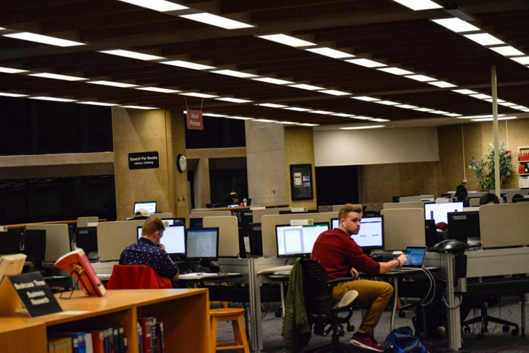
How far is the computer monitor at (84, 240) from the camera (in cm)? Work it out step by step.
Endpoints: (89, 226), (89, 258)
Real size ≈ 39.1 cm
Size in the image = 258 - 226 = 32 px
Focal length ≈ 740 px
Depth = focal length × real size / size in the image = 740 × 39.1 / 32 = 904.2 cm
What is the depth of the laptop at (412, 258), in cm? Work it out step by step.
Endpoints: (392, 254), (425, 254)
Real size ≈ 28.8 cm
Size in the image = 425 - 392 = 33 px
Depth = focal length × real size / size in the image = 740 × 28.8 / 33 = 645.8 cm
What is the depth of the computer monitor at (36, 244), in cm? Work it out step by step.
Endpoints: (35, 229), (35, 263)
Real size ≈ 37.6 cm
Size in the image = 263 - 229 = 34 px
Depth = focal length × real size / size in the image = 740 × 37.6 / 34 = 818.4 cm
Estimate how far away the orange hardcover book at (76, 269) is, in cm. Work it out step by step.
Endpoints: (61, 256), (105, 294)
Real size ≈ 27.4 cm
Size in the image = √((105 - 61)² + (294 - 256)²) = 58 px
Depth = focal length × real size / size in the image = 740 × 27.4 / 58 = 349.6 cm
